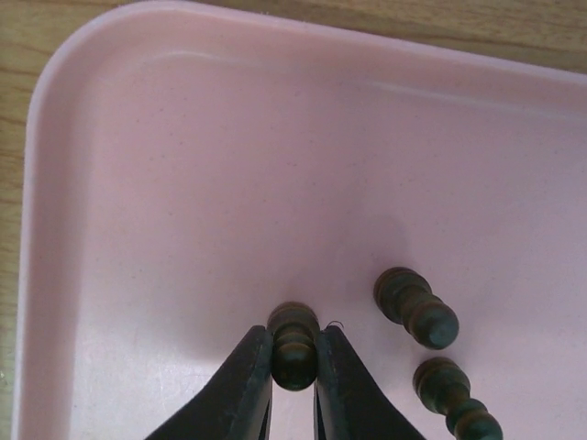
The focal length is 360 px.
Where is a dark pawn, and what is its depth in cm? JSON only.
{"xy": [404, 298], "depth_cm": 9.3}
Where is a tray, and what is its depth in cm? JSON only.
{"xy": [231, 164], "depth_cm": 9.9}
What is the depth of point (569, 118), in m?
0.10
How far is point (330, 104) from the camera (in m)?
0.10
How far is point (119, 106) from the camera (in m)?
0.10
